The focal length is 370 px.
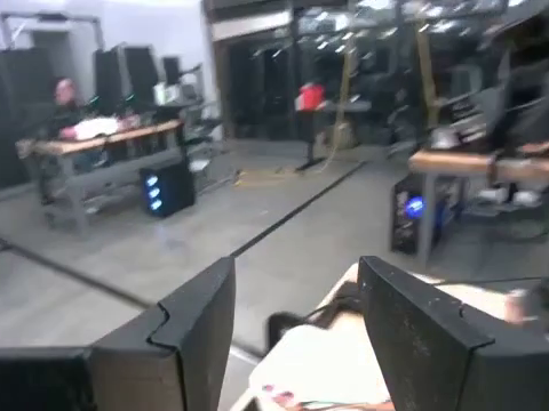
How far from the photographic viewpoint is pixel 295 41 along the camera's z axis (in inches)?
195.40

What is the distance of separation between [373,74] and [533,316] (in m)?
4.327

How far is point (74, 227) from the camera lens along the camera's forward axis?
11.790ft

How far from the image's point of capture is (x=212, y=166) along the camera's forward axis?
547.1 cm

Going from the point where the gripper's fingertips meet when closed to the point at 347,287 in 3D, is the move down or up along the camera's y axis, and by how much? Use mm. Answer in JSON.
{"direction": "down", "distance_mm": 154}

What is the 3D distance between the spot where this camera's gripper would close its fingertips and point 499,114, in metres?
0.295

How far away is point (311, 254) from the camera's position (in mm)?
2814

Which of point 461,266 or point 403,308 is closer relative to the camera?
point 403,308

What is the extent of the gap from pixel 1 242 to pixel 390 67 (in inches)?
176.37

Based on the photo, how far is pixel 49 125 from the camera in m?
3.463

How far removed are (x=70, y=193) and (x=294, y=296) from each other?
226.3cm

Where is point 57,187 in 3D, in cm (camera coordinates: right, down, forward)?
(-209.5, -17.0, 352.6)

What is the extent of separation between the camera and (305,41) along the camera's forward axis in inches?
193.34

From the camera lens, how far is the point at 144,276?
8.661 feet

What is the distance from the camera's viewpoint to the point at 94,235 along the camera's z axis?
339.3 centimetres

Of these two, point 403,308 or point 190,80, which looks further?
point 190,80

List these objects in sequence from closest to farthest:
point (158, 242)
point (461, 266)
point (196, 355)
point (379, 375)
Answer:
1. point (196, 355)
2. point (379, 375)
3. point (461, 266)
4. point (158, 242)

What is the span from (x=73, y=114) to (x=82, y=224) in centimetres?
118.4

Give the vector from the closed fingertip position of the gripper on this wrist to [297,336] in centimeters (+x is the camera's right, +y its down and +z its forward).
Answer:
(2.8, 18.4, 46.4)

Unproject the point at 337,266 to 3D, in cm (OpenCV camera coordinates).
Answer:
(44.4, 43.0, 260.2)

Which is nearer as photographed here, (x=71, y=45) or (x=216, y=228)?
(x=216, y=228)

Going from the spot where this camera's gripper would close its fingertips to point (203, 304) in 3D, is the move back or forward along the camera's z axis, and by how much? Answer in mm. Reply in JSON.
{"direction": "back", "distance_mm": 36}

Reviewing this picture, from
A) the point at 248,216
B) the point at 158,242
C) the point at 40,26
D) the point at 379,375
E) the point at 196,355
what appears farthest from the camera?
the point at 40,26

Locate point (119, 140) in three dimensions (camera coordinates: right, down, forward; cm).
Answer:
(-151.2, -62.9, 358.5)

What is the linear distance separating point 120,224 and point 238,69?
3176mm

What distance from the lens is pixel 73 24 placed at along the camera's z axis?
426.4cm

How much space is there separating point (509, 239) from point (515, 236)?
0.048m
